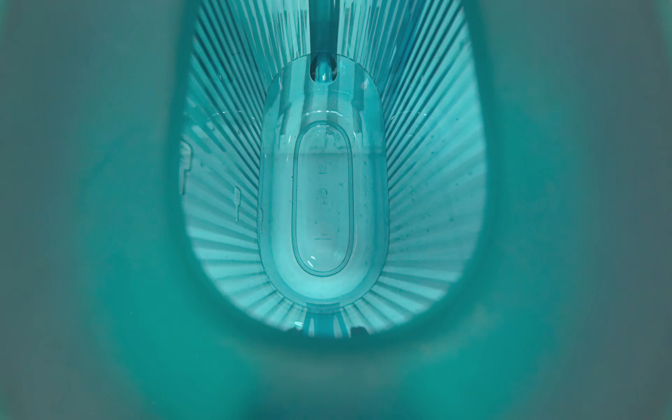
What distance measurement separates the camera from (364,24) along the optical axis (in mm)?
140

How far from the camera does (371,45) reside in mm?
143

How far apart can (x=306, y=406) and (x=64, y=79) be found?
9.6cm

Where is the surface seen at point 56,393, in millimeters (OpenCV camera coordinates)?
(-58, 36, 49)

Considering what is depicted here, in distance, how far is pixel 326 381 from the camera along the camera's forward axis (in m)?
0.07

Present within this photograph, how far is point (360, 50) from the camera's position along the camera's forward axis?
14.9 centimetres

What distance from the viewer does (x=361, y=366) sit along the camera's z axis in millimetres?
70

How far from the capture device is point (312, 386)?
0.07m

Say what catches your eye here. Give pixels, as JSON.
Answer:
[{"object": "dark teal watering can", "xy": [321, 203]}]

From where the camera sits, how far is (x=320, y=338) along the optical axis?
0.09m

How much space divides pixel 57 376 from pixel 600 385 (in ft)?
0.39

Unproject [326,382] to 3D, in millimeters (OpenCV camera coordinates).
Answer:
(-1, 50, 73)

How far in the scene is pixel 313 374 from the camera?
0.07 metres
